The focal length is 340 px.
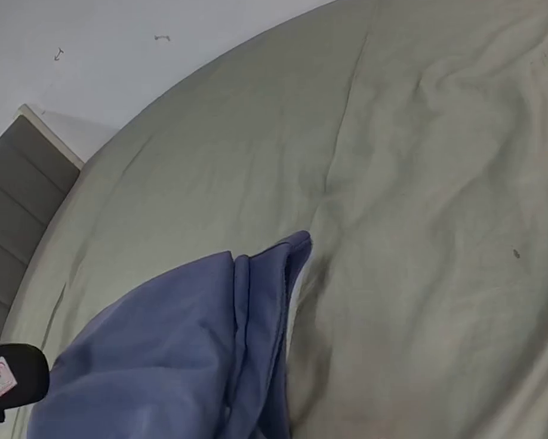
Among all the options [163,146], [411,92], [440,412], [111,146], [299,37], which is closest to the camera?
[440,412]

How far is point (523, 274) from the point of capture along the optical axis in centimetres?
13.8

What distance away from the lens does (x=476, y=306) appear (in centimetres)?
14.2

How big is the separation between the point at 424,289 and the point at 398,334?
29 mm

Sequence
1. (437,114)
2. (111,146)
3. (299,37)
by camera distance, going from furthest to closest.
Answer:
(111,146) > (299,37) > (437,114)

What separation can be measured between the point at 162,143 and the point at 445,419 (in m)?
0.65

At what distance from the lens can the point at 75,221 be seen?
72.5 cm

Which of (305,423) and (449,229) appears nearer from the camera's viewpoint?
(305,423)

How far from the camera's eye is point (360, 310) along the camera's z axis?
178 millimetres

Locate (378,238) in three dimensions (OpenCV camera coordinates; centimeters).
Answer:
(6.5, 1.1, 20.6)

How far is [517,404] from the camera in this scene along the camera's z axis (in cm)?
10.1

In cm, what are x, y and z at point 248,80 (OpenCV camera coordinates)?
(-5.7, -25.4, 60.7)

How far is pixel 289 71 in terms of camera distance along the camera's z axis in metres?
0.53

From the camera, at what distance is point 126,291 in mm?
354

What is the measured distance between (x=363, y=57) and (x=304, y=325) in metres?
0.38

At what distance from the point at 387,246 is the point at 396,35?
396mm

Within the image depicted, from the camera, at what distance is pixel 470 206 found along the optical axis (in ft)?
0.60

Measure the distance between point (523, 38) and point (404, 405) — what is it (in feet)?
1.38

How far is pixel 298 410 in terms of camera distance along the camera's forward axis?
0.522ft

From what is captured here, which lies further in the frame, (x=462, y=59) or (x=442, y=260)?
(x=462, y=59)

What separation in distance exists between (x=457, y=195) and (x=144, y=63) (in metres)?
1.17

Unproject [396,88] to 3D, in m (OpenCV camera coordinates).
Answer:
(0.115, -0.141, 0.325)

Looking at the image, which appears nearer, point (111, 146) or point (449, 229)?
point (449, 229)
